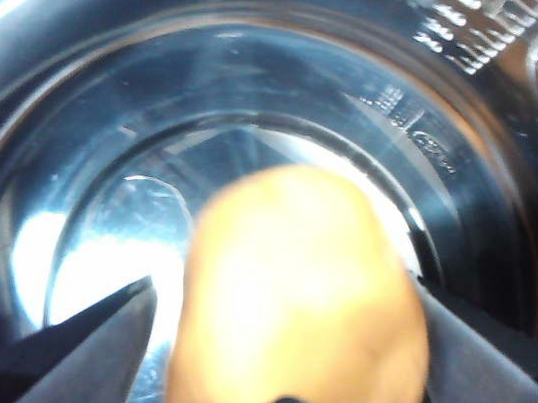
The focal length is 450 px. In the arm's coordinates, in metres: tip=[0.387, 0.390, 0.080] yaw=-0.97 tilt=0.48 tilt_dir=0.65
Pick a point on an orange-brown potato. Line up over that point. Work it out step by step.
Orange-brown potato: pixel (298, 296)
Spot straight below the gripper: (280, 282)
Offset right in the image ≈ 0.004 m
Offset up in the image ≈ 0.001 m
Image right, in the arm's axes = (cos(yaw), sin(yaw)) = (cos(-0.97), sin(-0.97)) = (0.565, -0.825)
Image up, in the arm's axes = (-sin(yaw), cos(yaw)) = (0.825, 0.565)
Move = offset right · image right + offset up · image up = 0.004 · (0.565, -0.825) + 0.001 · (0.825, 0.565) = (0.003, -0.003) m
Target = tip + move = (0.387, 0.390) + (0.003, -0.003) = (0.390, 0.387) m
Distance to move = √(0.003² + (-0.003)²) = 0.004 m
Lined up before moving (within 0.02 m)? 0.004 < 0.02, so yes
